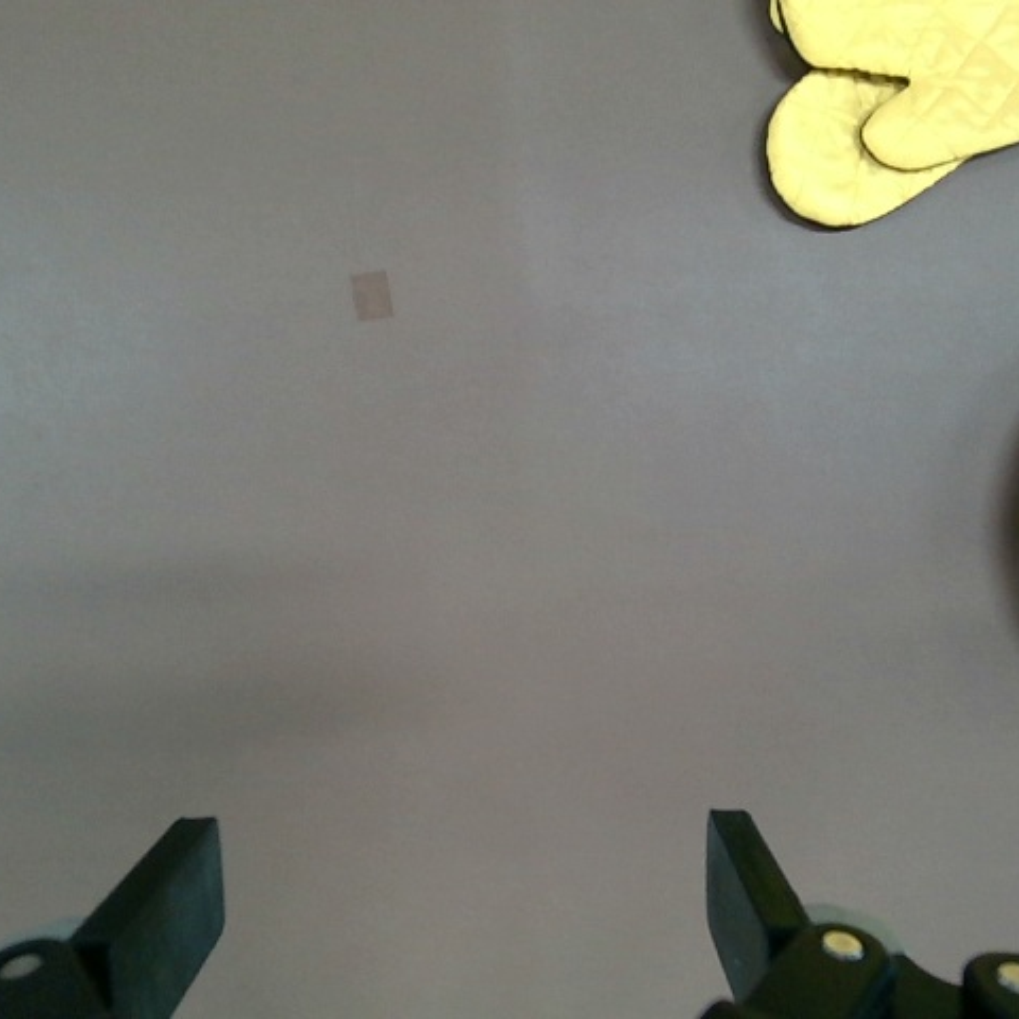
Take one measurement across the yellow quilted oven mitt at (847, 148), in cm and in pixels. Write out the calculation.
Physical size ~ 9.9 cm
Endpoints: (800, 81), (890, 209)
Apparent size = sqrt((890 - 800)**2 + (209 - 81)**2) = 156 px
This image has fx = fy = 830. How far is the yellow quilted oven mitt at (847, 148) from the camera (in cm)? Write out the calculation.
Distance from the camera = focal length * physical size / apparent size = 830 * 9.9 / 156 = 52.7 cm
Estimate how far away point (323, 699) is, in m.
0.564
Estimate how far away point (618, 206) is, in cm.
53.4
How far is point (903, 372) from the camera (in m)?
0.555
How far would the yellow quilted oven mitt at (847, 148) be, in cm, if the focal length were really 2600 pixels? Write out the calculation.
Distance from the camera = focal length * physical size / apparent size = 2600 * 9.9 / 156 = 165.0 cm
